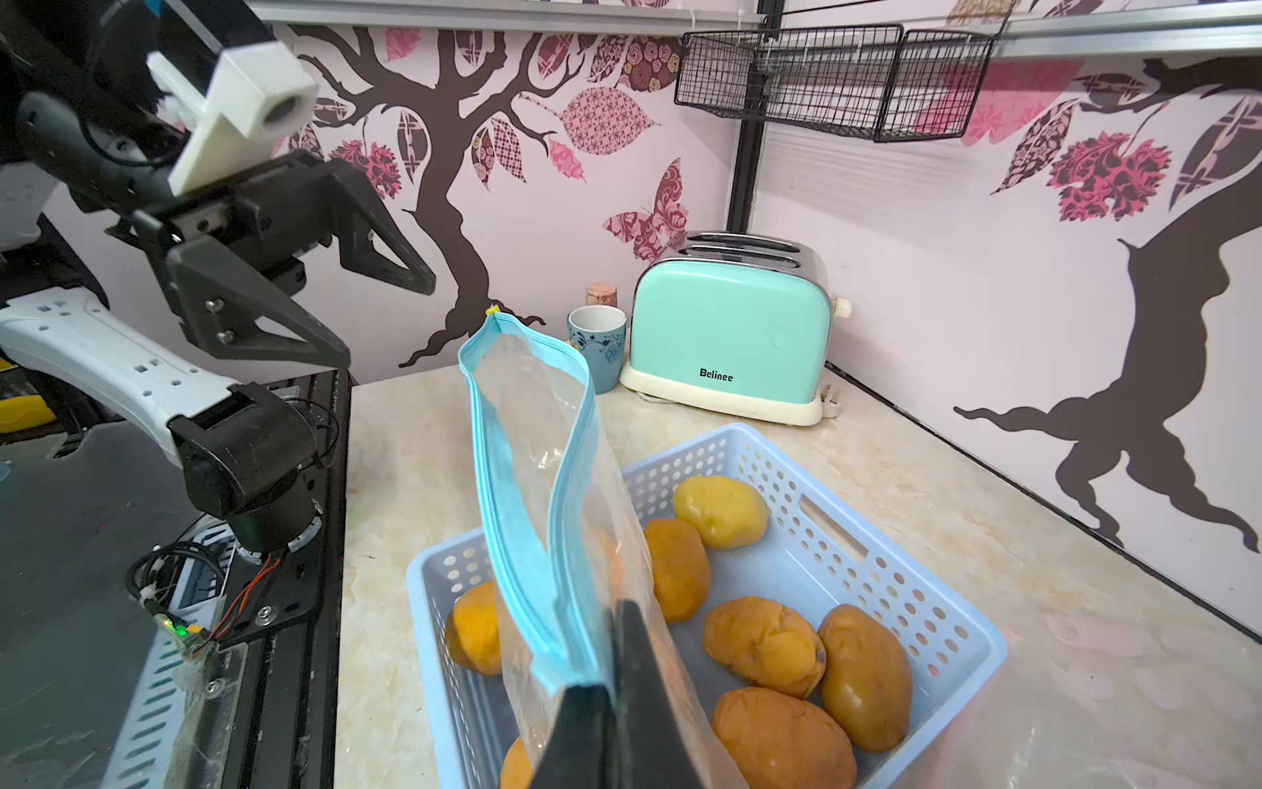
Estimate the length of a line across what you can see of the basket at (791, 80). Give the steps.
Real size ≈ 39.8 cm
Edges: (681, 63), (978, 91)
Apparent size = √((978 − 681)² + (91 − 63)²) = 298 px
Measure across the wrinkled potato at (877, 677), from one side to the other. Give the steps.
Real size ≈ 6.0 cm
Edges: (823, 680), (911, 676)
Apparent size = √((911 − 823)² + (680 − 676)²) = 88 px
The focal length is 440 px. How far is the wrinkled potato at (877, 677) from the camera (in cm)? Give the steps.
Depth = focal length × real size / apparent size = 440 × 6.0 / 88 = 30.0 cm
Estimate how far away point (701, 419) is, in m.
0.608
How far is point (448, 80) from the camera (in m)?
0.590
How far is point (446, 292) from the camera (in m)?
0.721
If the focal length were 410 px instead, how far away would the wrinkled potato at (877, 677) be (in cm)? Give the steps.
Depth = focal length × real size / apparent size = 410 × 6.0 / 88 = 28.0 cm
